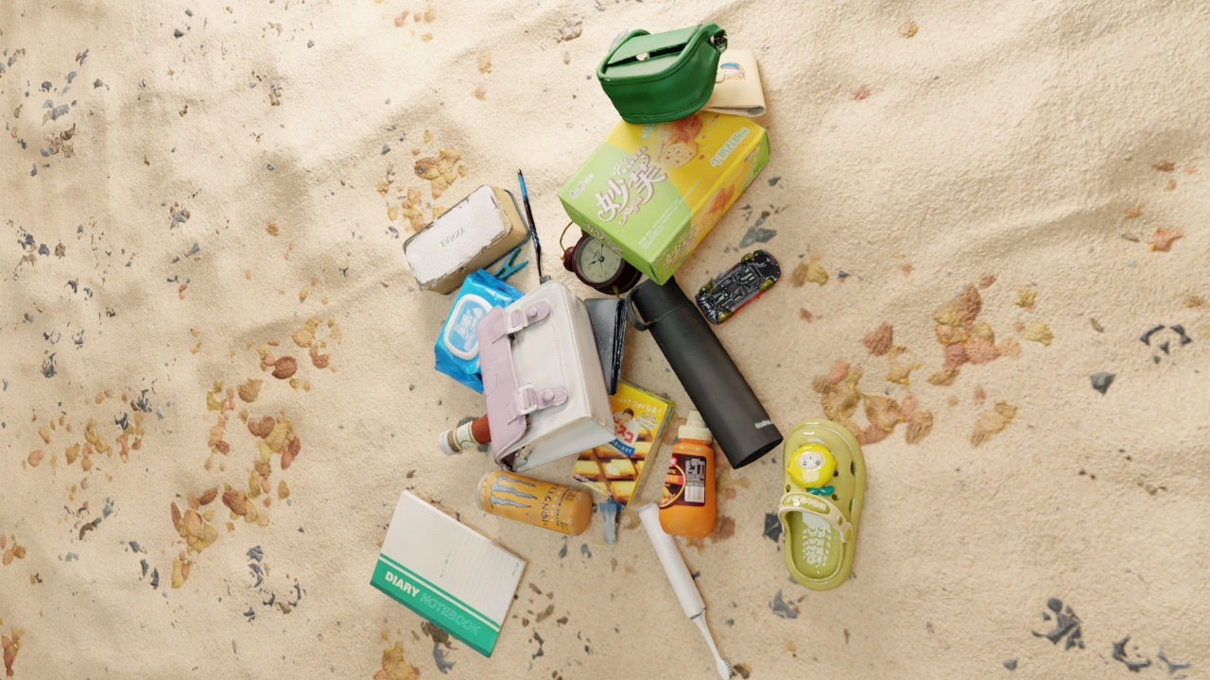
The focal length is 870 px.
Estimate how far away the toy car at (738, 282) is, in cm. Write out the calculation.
Opposite edges: (701, 312), (775, 259)
Actual size ≈ 10.8 cm
Apparent size = √((775 − 701)² + (312 − 259)²) = 91 px
Depth = focal length × actual size / apparent size = 870 × 10.8 / 91 = 103.3 cm
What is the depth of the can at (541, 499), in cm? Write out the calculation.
Opposite edges: (477, 487), (591, 516)
Actual size ≈ 15.1 cm
Apparent size = √((591 − 477)² + (516 − 487)²) = 118 px
Depth = focal length × actual size / apparent size = 870 × 15.1 / 118 = 111.3 cm
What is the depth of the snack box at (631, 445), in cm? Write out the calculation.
Opposite edges: (650, 392), (596, 498)
Actual size ≈ 14.9 cm
Apparent size = √((650 − 596)² + (498 − 392)²) = 119 px
Depth = focal length × actual size / apparent size = 870 × 14.9 / 119 = 108.9 cm
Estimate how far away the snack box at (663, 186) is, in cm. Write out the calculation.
Opposite edges: (747, 117), (625, 260)
Actual size ≈ 22.3 cm
Apparent size = √((747 − 625)² + (260 − 117)²) = 188 px
Depth = focal length × actual size / apparent size = 870 × 22.3 / 188 = 103.2 cm
